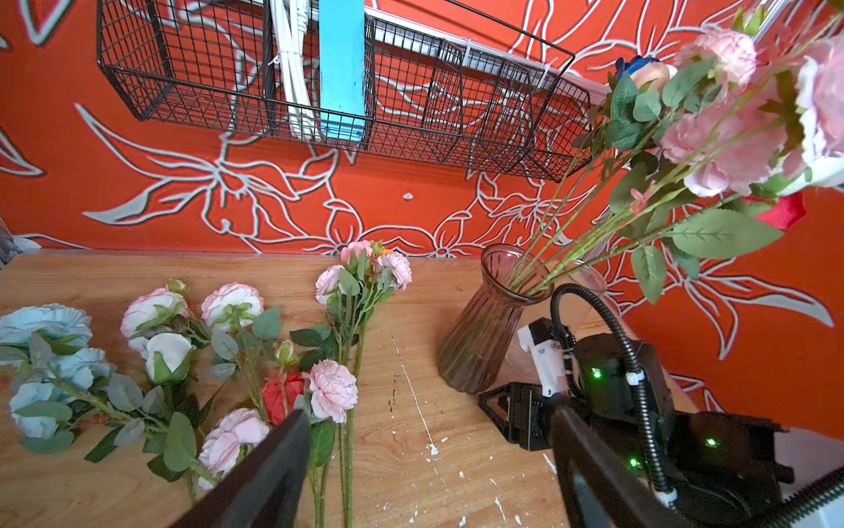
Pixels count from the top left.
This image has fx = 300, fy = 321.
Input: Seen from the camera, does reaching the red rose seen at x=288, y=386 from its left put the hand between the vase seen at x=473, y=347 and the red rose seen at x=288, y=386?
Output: no
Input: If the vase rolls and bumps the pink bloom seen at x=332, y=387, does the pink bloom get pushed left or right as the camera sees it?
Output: left
